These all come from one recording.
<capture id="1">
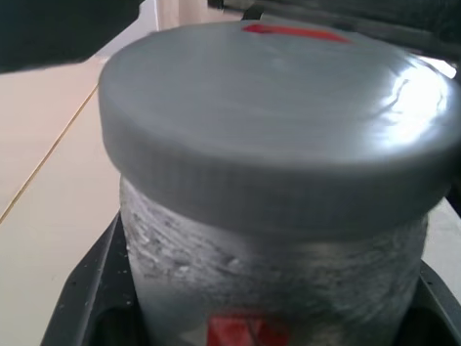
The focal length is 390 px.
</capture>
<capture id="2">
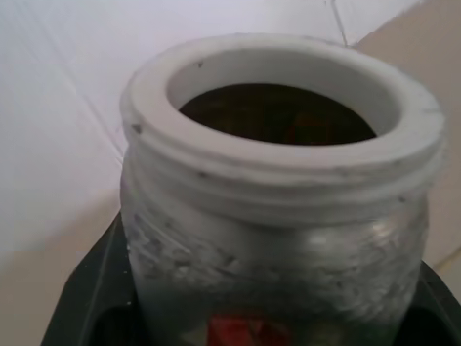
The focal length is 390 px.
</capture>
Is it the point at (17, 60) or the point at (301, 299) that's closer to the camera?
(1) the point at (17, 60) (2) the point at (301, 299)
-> 2
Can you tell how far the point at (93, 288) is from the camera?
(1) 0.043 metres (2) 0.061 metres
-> 2
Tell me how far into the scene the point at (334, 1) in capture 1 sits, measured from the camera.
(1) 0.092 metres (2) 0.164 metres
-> 1
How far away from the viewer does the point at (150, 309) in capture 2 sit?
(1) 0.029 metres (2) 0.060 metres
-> 2
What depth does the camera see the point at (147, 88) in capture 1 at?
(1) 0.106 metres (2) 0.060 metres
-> 2
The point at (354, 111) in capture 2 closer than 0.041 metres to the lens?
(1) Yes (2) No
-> 2
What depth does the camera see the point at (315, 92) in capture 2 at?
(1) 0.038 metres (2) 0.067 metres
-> 2
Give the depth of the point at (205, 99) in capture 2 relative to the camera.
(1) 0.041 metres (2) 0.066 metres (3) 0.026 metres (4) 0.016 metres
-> 2
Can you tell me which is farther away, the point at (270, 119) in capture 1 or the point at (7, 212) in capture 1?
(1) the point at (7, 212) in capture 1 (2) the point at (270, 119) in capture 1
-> 1
